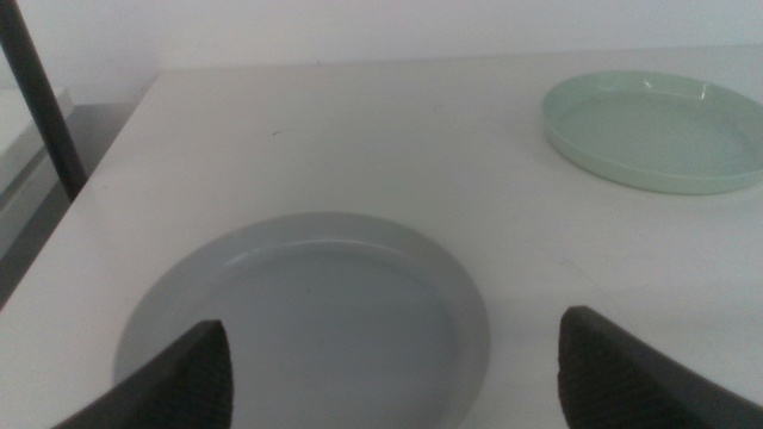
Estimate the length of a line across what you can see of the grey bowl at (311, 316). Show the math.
Physical size: about 19.5 cm
Edge pixels: (129, 320), (487, 320)
Size in the image = 487 - 129 = 358 px
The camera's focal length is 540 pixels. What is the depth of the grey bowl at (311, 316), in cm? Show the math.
Depth = focal length * physical size / size in the image = 540 * 19.5 / 358 = 29.4 cm
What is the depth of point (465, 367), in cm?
27.0
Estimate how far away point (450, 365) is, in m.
0.273
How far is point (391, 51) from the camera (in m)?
0.597
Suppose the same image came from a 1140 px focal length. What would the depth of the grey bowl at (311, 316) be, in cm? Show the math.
Depth = focal length * physical size / size in the image = 1140 * 19.5 / 358 = 62.1 cm
